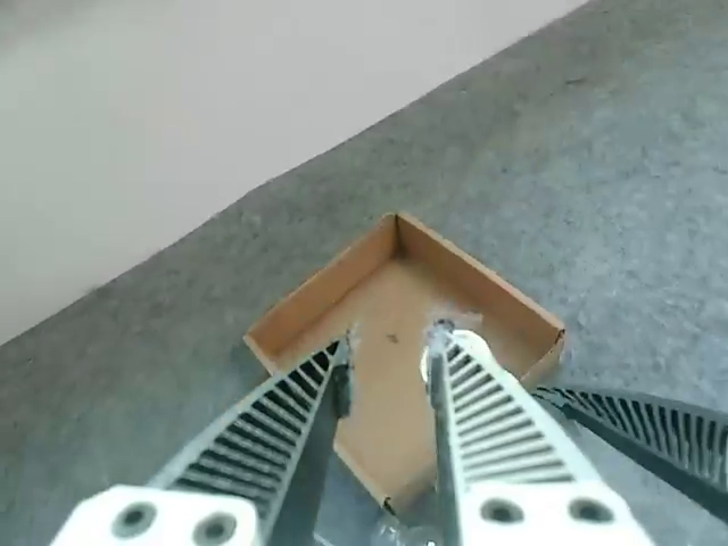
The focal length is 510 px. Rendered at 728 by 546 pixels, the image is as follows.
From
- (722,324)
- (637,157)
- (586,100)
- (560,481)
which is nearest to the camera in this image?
(560,481)

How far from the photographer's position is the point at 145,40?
37.8 centimetres

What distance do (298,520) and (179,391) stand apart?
299 millimetres

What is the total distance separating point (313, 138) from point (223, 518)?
0.47 m

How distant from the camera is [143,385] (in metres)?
0.37

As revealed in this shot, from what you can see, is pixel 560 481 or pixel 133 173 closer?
pixel 560 481

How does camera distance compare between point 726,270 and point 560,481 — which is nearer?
point 560,481

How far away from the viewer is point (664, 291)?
33.2 cm

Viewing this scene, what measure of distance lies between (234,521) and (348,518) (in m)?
0.25

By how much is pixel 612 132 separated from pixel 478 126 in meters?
0.10

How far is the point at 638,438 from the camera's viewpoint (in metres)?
0.15

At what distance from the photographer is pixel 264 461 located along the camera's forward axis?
0.309ft

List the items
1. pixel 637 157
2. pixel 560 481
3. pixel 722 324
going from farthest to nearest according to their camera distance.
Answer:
pixel 637 157
pixel 722 324
pixel 560 481

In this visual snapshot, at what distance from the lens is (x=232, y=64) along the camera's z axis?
1.398ft

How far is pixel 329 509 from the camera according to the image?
304mm

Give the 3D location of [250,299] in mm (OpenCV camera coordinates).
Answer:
(-86, 21, 394)

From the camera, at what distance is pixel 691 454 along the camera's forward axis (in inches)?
5.36

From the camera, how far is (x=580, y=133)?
41.6 centimetres

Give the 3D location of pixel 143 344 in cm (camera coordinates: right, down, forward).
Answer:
(-16.7, 5.5, 39.3)

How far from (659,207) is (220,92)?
0.35 m

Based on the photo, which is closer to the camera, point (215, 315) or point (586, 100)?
point (215, 315)

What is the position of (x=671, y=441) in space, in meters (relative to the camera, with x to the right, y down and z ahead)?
(0.085, 0.047, 0.141)

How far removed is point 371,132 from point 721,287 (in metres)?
0.29
